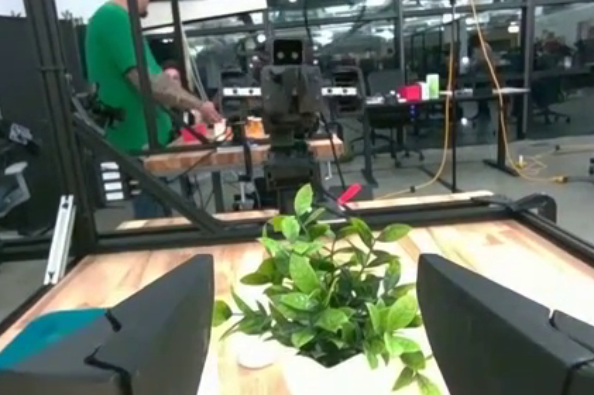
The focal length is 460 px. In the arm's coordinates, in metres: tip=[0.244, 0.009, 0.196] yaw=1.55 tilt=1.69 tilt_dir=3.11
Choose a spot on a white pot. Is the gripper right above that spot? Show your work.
White pot: pixel (336, 387)
Spot straight below the gripper: below the image
Error right in the image ≈ 0.007 m
Error up in the image ≈ 0.176 m
Image right, in the arm's axes = (cos(yaw), sin(yaw)) = (cos(1.55), sin(1.55)) = (0.021, 1.000)
Image up, in the arm's axes = (-sin(yaw), cos(yaw)) = (-1.000, 0.021)
Move = error right × image right + error up × image up = 0.007 × (0.021, 1.000) + 0.176 × (-1.000, 0.021) = (-0.176, 0.011) m
Goal = tip + move = (0.244, 0.009) + (-0.176, 0.011) = (0.068, 0.020) m
Distance to move = √((-0.176)² + 0.011²) = 0.176 m
Lined up (within 0.02 m)? 0.176 ≥ 0.02, so no
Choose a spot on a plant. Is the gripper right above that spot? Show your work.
Plant: pixel (326, 288)
Spot straight below the gripper: below the image
Error right in the image ≈ 0.008 m
Error up in the image ≈ 0.190 m
Image right, in the arm's axes = (cos(yaw), sin(yaw)) = (cos(1.55), sin(1.55)) = (0.021, 1.000)
Image up, in the arm's axes = (-sin(yaw), cos(yaw)) = (-1.000, 0.021)
Move = error right × image right + error up × image up = 0.008 × (0.021, 1.000) + 0.190 × (-1.000, 0.021) = (-0.190, 0.012) m
Goal = tip + move = (0.244, 0.009) + (-0.190, 0.012) = (0.054, 0.021) m
Distance to move = √((-0.190)² + 0.012²) = 0.190 m
Lined up (within 0.02 m)? 0.190 ≥ 0.02, so no
